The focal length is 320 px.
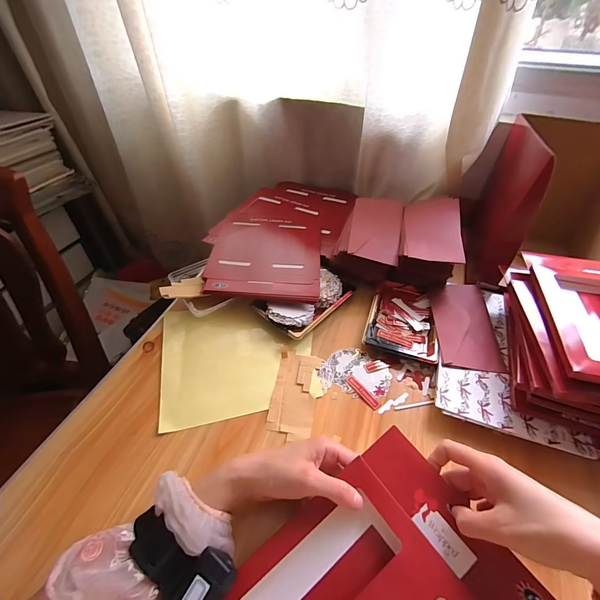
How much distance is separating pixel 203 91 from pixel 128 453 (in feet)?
2.49

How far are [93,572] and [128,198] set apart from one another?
1071 millimetres

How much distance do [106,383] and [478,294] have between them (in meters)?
0.62

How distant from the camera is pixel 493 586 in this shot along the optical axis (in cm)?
26.9

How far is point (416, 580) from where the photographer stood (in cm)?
27.0

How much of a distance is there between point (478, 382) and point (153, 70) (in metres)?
0.87

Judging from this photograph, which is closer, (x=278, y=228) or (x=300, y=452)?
(x=300, y=452)

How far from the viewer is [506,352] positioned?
47.6 cm

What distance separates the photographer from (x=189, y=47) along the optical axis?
0.68m

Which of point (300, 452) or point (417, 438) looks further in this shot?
point (417, 438)

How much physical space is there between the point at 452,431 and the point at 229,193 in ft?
2.59

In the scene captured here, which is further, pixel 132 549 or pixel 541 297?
pixel 541 297

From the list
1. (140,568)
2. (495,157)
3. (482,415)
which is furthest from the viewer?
(495,157)

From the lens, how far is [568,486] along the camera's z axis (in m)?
0.36

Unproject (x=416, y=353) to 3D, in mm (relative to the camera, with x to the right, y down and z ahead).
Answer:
(187, 86, 505)

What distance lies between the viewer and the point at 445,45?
1.773 feet

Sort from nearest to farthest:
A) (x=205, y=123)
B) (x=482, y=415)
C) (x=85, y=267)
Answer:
(x=482, y=415), (x=205, y=123), (x=85, y=267)

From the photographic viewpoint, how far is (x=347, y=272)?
59.4 centimetres

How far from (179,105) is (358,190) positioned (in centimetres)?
46.0

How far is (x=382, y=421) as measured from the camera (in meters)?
0.42

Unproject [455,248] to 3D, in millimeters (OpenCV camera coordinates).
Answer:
(263, -88, 534)

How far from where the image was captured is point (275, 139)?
0.77 m

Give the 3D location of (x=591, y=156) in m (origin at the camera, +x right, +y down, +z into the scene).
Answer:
(0.566, -0.278, 0.612)
